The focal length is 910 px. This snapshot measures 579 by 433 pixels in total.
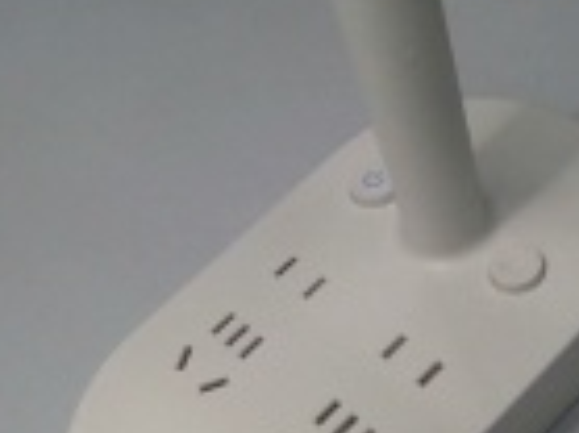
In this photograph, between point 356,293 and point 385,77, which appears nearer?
point 385,77

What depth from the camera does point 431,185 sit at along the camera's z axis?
0.223 meters

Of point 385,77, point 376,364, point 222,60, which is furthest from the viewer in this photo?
point 222,60

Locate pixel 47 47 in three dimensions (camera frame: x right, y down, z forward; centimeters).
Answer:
(-10.9, -7.6, 42.3)

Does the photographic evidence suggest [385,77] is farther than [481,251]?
No

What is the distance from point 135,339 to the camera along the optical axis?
256mm

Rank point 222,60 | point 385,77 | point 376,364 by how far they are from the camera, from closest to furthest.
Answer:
point 385,77
point 376,364
point 222,60

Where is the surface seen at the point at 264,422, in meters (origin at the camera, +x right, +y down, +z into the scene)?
(-0.006, 0.052, 0.225)

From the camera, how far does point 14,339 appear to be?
0.314 meters

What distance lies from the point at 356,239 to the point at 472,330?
0.046 m

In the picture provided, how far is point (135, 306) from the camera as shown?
12.04 inches

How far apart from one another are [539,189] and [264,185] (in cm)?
10.8

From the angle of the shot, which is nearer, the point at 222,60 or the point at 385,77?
the point at 385,77

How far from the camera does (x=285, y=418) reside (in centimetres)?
22.5

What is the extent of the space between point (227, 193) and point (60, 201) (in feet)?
0.232

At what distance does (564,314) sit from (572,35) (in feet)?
0.458

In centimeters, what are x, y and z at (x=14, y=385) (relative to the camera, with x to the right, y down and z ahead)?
(-9.2, 5.7, 30.1)

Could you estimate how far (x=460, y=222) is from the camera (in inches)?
9.17

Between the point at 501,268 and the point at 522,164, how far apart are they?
0.038 meters

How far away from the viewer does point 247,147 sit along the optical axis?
0.339 m

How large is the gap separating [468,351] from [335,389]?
35 millimetres

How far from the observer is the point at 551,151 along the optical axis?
25.4 centimetres

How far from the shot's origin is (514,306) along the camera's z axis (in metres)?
0.225
